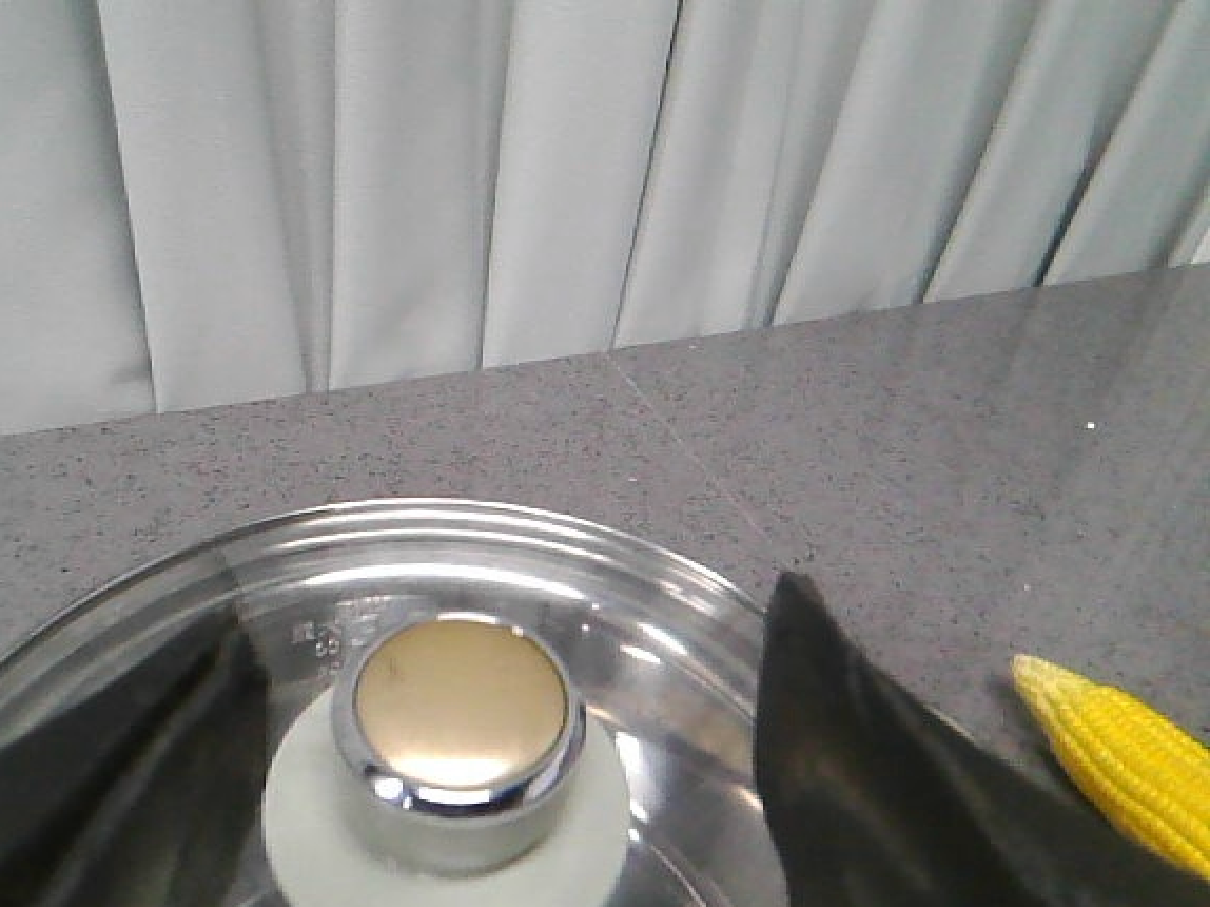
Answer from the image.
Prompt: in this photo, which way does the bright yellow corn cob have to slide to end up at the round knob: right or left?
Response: left

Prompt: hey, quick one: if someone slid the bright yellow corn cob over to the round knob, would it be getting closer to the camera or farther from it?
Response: closer

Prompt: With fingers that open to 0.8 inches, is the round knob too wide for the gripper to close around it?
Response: Yes.

